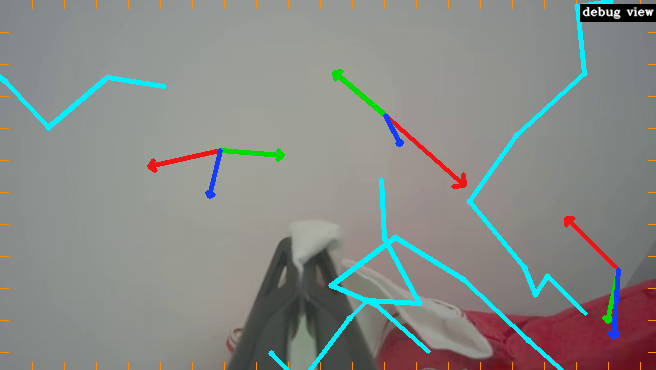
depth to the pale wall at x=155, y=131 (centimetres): 21.3
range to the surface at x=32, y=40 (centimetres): 21.1
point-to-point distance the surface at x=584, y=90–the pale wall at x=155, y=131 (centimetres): 34.1
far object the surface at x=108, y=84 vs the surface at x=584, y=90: surface at x=584, y=90
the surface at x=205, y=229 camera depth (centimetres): 23.5
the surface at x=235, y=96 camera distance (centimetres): 21.4
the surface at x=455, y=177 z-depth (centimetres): 27.7
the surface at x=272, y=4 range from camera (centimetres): 24.7
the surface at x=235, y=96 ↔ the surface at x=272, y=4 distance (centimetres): 8.7
